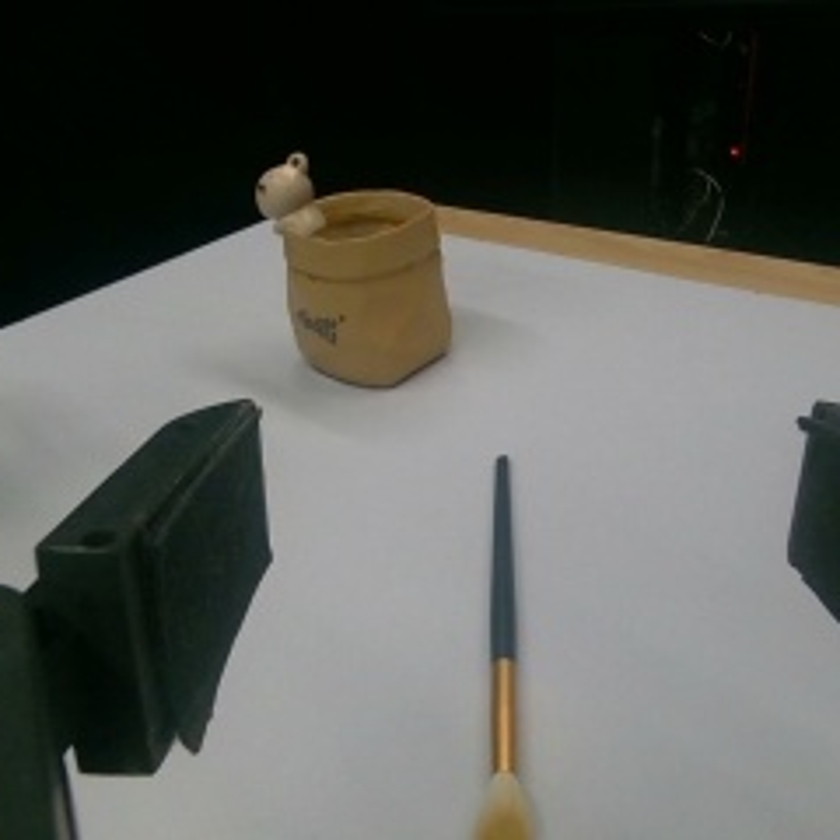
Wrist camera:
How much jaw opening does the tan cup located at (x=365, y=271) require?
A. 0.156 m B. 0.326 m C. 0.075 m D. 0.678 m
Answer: C
